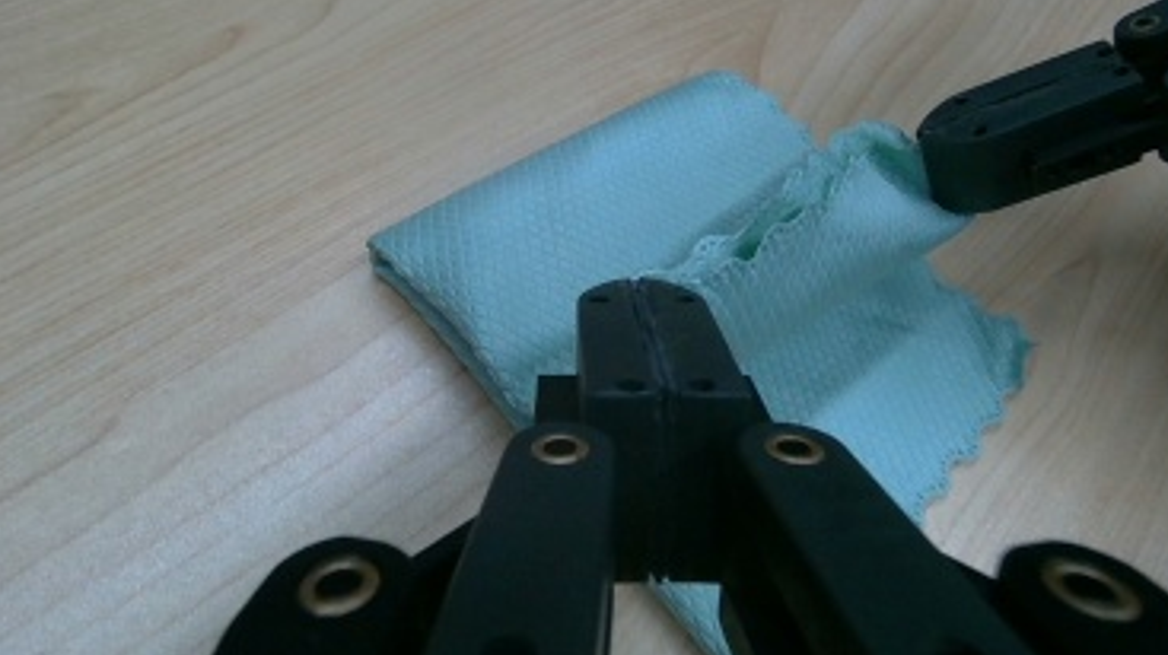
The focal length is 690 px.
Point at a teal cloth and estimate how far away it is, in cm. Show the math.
Pixel: (695, 195)
Endpoints: (435, 204), (1026, 345)
Size in the image = sqrt((1026 - 435)**2 + (345 - 204)**2) = 608 px
Physical size ~ 16.2 cm
Distance from the camera = focal length * physical size / size in the image = 690 * 16.2 / 608 = 18.4 cm
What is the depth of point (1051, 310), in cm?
19.8
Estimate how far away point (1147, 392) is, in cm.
18.7
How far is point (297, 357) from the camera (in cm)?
15.7
